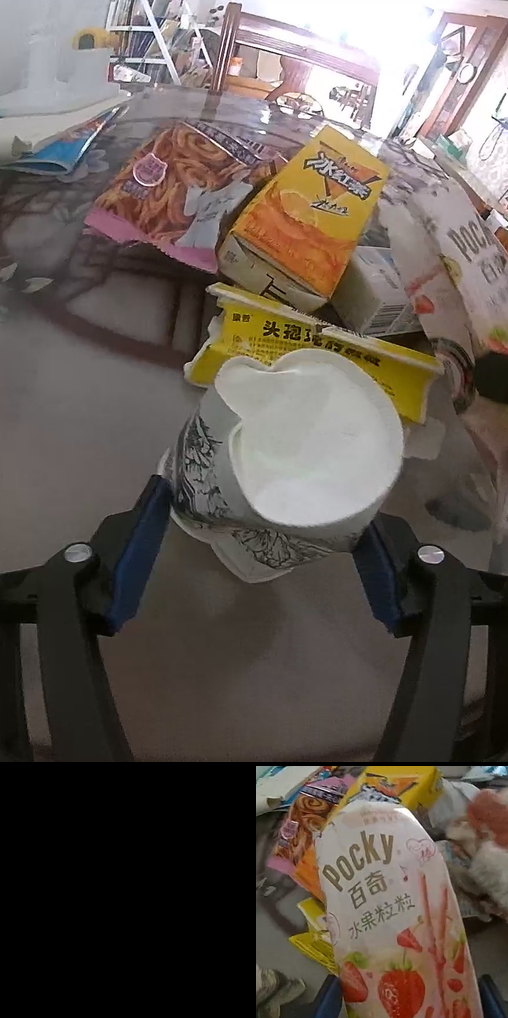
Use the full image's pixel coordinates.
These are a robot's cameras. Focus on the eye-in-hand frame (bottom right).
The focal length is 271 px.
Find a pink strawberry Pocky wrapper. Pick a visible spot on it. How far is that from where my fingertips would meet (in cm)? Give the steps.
Where the fingertips would meet: pixel (411, 985), depth ≈ 12.9 cm
Pink strawberry Pocky wrapper: pixel (411, 969), depth ≈ 10.1 cm
Forward = object depth − fingertip depth = 10.1 − 12.9 = -2.8 cm
Right of the fingertips ≈ 0.0 cm
Down from the fingertips ≈ -1.4 cm
Distance = √(forward² + right² + down²) = √((-2.8)² + 0.0² + (-1.4)²) = 3.1 cm
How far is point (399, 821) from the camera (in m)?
0.118
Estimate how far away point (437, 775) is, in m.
0.187
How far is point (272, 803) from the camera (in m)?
0.360
